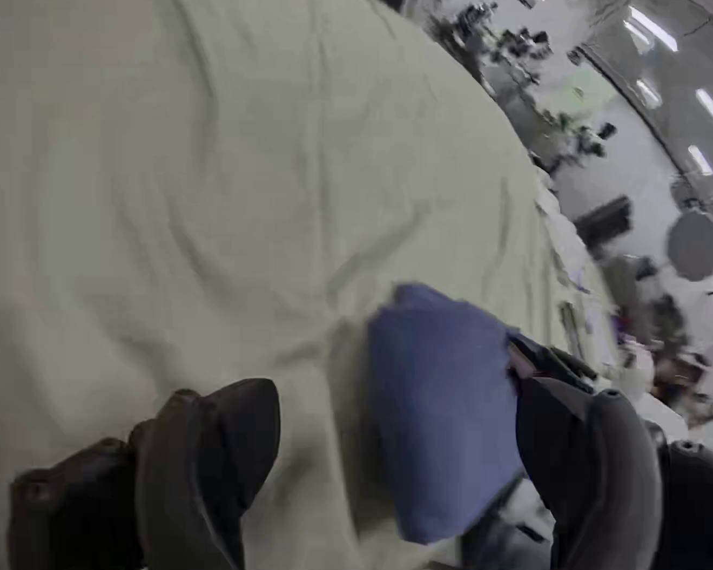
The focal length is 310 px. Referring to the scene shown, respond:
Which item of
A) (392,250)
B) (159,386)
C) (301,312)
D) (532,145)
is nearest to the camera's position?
(159,386)

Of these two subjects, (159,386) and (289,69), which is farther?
(289,69)

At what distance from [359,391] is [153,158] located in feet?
0.558

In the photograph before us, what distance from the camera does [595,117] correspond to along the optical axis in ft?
11.153

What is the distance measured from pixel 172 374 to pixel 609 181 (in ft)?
18.490

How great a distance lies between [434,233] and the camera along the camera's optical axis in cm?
28.8

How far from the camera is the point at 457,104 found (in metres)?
0.549

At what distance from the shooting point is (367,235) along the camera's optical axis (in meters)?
0.223

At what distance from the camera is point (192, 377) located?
0.389ft

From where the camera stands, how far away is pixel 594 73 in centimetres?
322.7

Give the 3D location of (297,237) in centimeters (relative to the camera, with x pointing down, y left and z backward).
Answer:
(-2.8, 3.6, -18.0)

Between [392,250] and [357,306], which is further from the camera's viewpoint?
[392,250]

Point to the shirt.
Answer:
(437, 414)

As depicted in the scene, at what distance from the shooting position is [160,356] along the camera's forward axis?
11.2cm

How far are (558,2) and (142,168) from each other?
25.438ft

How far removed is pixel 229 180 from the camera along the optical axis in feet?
0.523

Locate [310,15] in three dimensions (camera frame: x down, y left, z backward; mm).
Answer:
(-340, 72, -290)

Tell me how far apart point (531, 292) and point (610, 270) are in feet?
11.467
